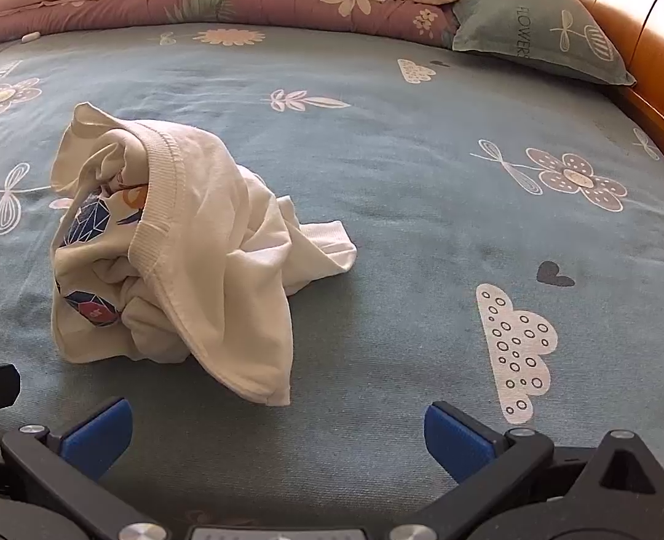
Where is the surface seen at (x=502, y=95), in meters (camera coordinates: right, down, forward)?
(0.322, -0.325, 0.768)

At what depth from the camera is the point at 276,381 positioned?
0.253m

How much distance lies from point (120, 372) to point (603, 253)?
48.5 cm

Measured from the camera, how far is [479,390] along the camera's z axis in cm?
31.2

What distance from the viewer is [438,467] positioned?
0.266 metres

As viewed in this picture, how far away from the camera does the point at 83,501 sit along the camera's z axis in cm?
5.7

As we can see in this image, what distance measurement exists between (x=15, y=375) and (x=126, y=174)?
13.6cm

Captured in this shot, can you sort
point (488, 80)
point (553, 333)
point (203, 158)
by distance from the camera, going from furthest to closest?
point (488, 80), point (553, 333), point (203, 158)

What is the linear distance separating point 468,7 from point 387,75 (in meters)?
0.381

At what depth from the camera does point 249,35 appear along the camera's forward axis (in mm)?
890

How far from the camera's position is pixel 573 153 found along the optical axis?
2.084 ft

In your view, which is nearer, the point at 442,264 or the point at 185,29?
the point at 442,264

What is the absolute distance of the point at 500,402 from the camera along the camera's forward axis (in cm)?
30.7

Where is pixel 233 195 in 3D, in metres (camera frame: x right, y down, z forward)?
(-0.059, -0.045, 0.272)

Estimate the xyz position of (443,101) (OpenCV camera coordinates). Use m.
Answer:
(0.185, -0.272, 0.694)

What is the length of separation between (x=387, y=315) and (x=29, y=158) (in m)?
0.469

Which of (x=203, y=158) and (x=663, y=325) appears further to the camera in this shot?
(x=663, y=325)

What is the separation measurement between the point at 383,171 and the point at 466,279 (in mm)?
174

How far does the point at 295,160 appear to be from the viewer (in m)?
0.506

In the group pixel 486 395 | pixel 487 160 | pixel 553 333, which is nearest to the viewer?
pixel 486 395

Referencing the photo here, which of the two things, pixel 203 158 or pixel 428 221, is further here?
pixel 428 221

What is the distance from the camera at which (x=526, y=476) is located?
0.239 feet

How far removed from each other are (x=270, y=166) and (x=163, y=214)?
27.1 centimetres
